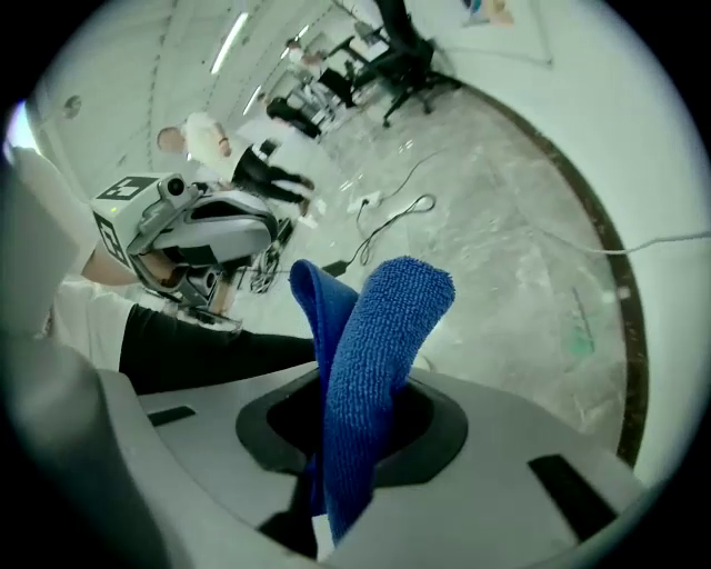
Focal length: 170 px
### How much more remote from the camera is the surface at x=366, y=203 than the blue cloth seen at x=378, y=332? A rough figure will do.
Something like 86cm.

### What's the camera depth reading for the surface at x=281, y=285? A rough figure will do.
I'd estimate 143cm.

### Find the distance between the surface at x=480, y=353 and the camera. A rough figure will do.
The surface at x=480, y=353 sits about 36cm away.

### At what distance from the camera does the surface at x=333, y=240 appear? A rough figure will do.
103cm from the camera.

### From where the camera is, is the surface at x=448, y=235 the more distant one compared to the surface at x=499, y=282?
Yes

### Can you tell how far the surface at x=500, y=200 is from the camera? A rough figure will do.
Close to 42cm.

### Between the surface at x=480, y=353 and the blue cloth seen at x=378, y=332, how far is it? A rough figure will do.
47cm

